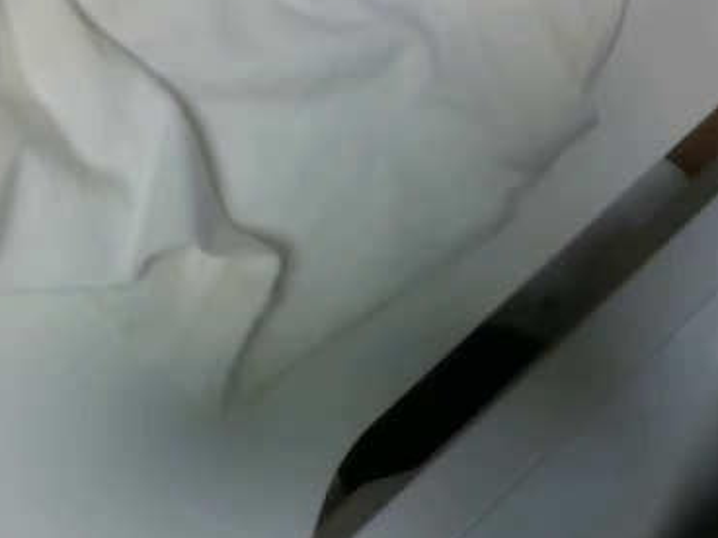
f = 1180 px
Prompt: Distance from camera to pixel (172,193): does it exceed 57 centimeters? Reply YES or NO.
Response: NO

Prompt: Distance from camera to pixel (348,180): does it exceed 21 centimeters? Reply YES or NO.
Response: YES

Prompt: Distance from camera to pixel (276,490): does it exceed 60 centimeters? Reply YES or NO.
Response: NO

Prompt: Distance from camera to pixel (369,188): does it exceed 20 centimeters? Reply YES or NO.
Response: YES

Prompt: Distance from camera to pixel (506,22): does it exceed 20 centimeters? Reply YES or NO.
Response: YES

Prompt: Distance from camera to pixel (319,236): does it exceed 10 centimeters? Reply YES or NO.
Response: YES

